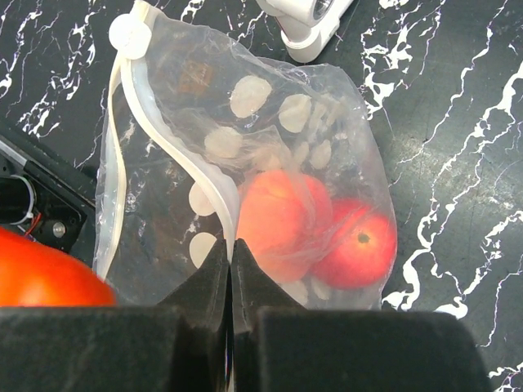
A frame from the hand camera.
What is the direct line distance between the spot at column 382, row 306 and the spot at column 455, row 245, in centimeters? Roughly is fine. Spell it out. nine centimetres
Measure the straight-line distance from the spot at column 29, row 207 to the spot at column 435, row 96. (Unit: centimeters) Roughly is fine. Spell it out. forty-seven centimetres
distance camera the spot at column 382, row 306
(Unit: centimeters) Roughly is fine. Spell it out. thirty-four centimetres
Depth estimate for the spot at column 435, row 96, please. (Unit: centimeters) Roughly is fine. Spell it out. thirty-three centimetres
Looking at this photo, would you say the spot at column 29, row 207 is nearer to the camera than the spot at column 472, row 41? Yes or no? no
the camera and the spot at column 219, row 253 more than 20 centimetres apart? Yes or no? no
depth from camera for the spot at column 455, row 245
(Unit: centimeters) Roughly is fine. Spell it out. thirty-three centimetres
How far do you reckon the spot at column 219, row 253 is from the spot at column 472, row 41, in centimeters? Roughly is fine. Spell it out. thirty-two centimetres
